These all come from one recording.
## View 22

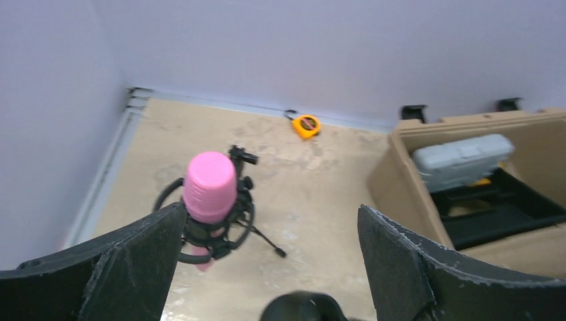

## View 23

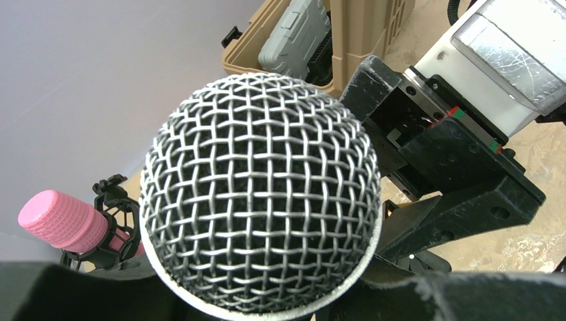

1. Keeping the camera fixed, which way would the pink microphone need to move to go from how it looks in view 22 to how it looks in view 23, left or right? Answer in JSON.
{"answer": "left"}
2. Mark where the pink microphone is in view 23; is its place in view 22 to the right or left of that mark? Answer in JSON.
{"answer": "right"}
